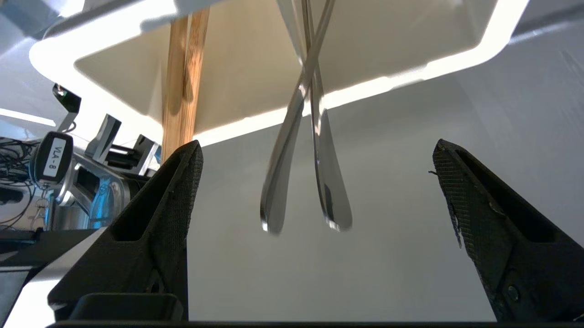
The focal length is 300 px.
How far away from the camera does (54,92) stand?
52.6 centimetres

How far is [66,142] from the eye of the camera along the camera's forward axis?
0.312 metres

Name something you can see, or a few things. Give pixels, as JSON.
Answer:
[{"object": "cutlery box", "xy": [410, 58]}]

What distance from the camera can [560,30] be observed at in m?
0.347

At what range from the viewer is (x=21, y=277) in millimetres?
253

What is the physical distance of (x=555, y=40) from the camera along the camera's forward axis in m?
0.357

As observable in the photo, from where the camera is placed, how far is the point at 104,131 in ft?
2.034

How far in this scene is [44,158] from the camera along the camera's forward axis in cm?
29.7
